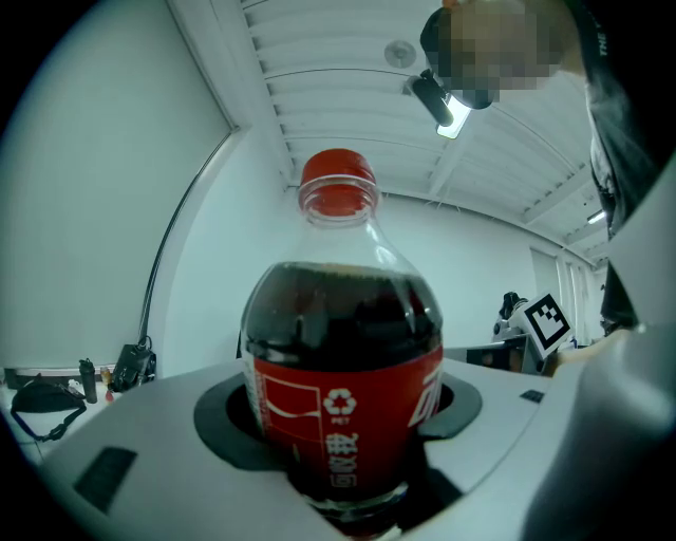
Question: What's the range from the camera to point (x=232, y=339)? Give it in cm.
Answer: 131.2 centimetres.

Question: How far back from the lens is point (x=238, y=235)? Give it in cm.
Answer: 129.0 centimetres.

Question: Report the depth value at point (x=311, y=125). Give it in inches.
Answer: 52.4 inches.

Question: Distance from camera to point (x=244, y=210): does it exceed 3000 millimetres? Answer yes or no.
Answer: No.

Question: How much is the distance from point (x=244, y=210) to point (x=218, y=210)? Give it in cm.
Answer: 32.1 centimetres.

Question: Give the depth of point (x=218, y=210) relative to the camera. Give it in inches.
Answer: 39.7 inches.

